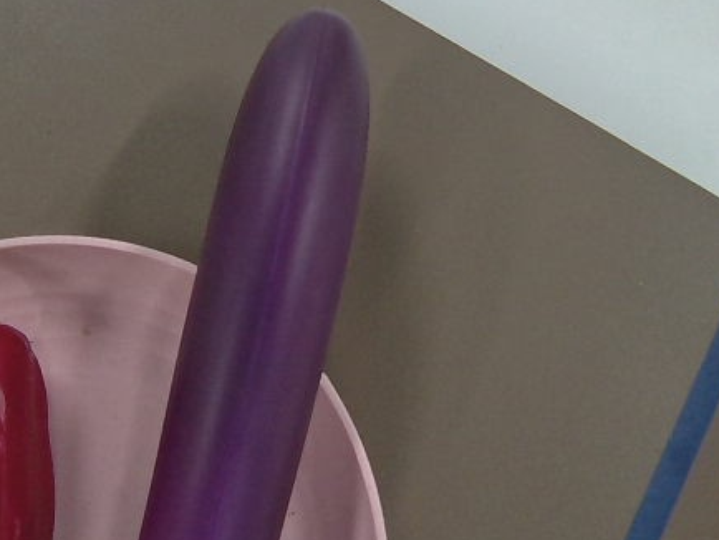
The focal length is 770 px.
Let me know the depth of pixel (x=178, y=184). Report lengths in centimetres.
Roughly 27 cm from the viewpoint.
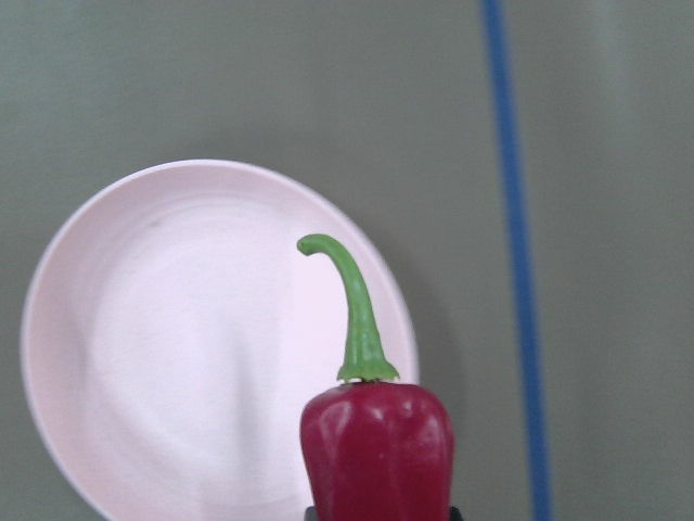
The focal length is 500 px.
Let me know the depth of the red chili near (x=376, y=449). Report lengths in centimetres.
Roughly 12 cm from the viewpoint.
